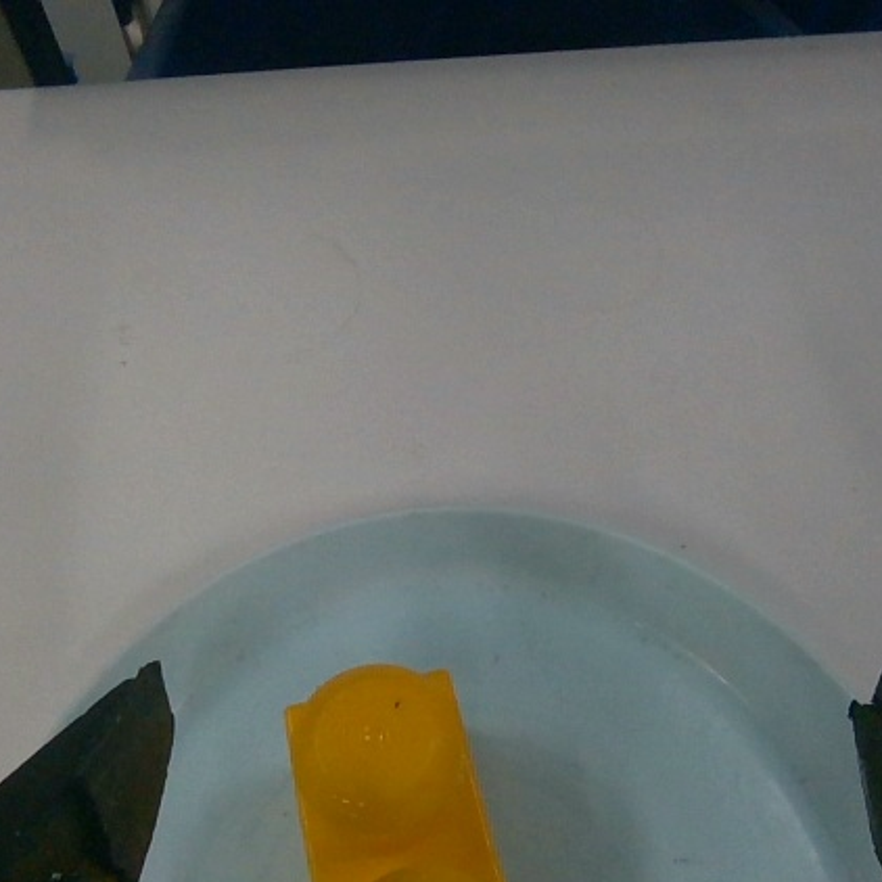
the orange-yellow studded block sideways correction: Left 0.6 inches
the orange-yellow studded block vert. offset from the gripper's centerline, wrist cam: Down 1.3 inches
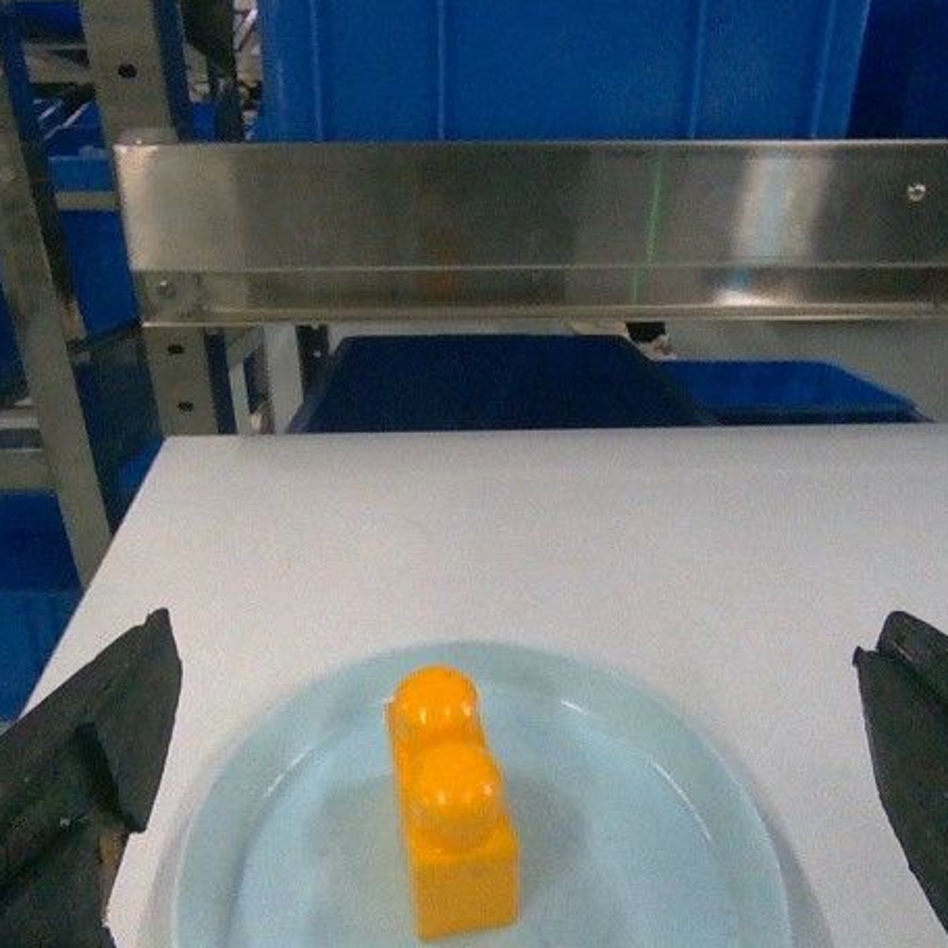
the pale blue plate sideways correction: Right 2.4 inches
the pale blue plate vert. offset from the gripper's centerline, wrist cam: Down 6.9 inches
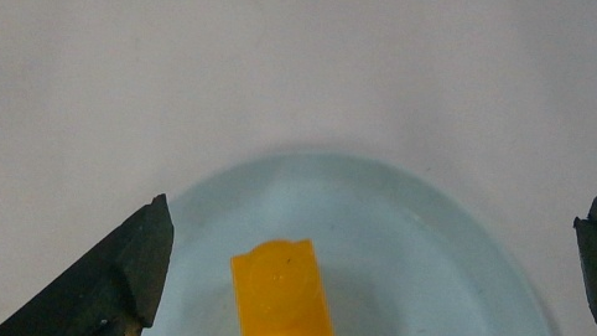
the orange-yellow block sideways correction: Left 0.9 inches
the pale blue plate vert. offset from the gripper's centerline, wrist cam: Down 3.5 inches
